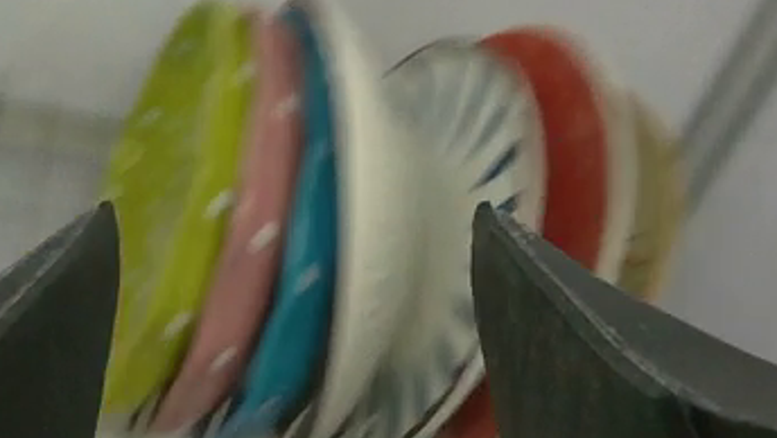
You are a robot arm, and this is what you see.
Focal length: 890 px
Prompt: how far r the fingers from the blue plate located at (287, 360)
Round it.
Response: 18 cm

